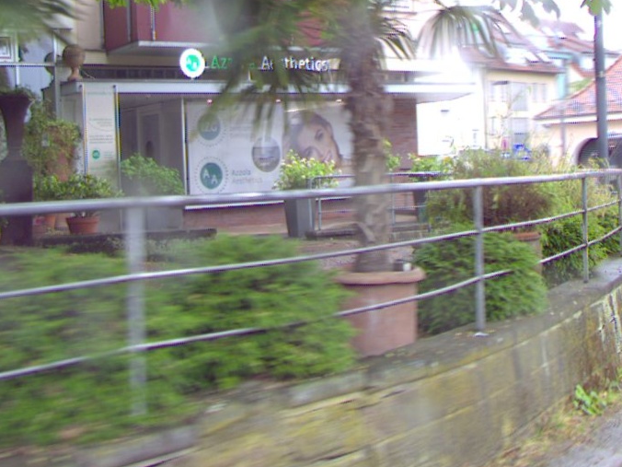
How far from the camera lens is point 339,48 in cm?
506

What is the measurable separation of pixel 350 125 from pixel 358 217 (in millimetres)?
491

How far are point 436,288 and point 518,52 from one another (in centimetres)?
7322

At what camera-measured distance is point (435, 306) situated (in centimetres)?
567

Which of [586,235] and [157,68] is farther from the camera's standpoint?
[157,68]

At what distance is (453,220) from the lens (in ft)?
22.3

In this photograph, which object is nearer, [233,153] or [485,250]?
[485,250]

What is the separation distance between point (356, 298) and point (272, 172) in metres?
12.7

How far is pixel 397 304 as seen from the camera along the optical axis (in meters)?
4.90

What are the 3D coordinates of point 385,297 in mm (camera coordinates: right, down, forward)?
(389, 324, 4930)

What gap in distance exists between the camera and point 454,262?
570cm

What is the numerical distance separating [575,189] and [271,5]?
3.41m

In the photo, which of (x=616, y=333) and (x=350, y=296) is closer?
(x=350, y=296)

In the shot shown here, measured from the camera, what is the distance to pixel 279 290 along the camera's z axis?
4041 millimetres

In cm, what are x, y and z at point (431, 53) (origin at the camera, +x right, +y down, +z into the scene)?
(72, -105, 548)

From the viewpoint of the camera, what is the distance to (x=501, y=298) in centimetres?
563

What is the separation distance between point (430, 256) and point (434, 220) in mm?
1154

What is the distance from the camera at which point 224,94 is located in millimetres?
4622

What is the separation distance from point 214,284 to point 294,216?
10.5 metres

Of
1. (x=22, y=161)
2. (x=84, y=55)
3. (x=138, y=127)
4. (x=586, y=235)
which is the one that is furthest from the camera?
(x=138, y=127)

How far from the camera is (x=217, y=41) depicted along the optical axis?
16.5 feet

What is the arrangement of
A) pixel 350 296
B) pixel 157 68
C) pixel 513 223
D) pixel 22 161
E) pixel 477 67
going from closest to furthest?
pixel 350 296, pixel 513 223, pixel 22 161, pixel 157 68, pixel 477 67

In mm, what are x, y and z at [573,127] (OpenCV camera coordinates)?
(11805, -4666, 41741)
